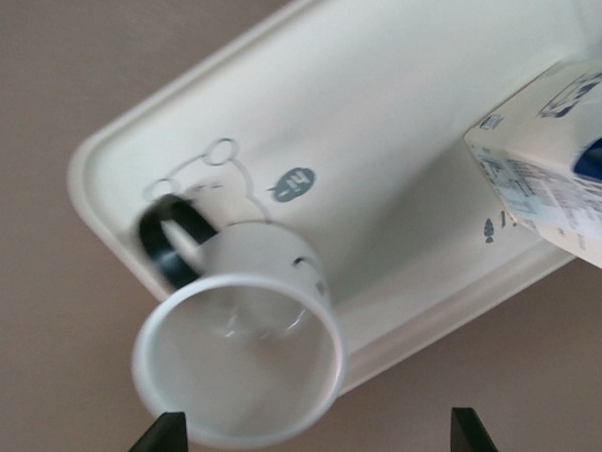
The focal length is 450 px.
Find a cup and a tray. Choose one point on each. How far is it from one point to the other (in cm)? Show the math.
Cup: at (239, 353), depth ≈ 27.7 cm
Tray: at (321, 125), depth ≈ 25.8 cm
Offset across the image ≈ 14.5 cm
Depth offset = 27.7 − 25.8 = 1.9 cm
Total distance = √(offset across the image² + depth offset²) = √(14.5² + 1.9²) = 14.6 cm
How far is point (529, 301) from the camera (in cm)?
32.6
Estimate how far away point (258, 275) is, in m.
0.202
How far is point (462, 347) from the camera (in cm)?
33.2
